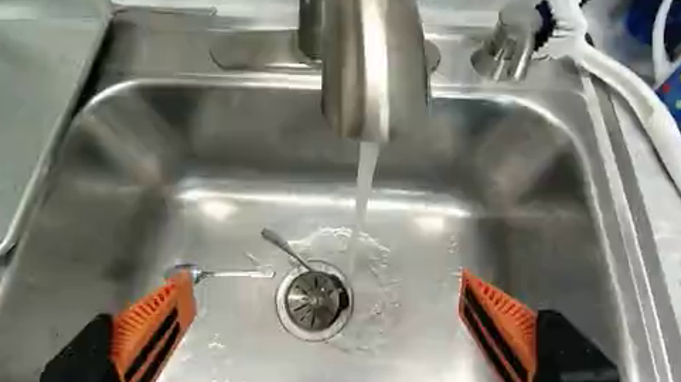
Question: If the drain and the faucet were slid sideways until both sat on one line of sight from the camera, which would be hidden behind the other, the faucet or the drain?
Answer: The drain

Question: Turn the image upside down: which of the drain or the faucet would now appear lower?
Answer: The faucet

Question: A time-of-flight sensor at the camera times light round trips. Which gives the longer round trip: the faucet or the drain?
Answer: The drain

